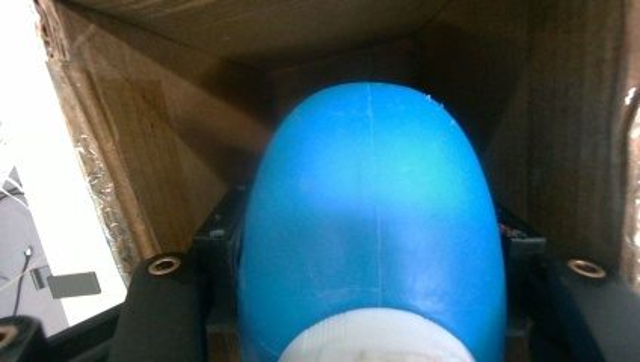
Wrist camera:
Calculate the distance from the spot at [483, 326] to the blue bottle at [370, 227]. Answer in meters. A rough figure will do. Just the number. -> 0.03
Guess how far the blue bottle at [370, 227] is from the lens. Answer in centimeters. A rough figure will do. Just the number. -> 7
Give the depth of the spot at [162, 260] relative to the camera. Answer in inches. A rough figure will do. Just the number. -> 3
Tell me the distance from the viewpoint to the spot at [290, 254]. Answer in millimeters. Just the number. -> 68
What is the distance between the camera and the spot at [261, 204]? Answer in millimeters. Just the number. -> 76
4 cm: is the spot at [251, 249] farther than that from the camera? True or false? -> true
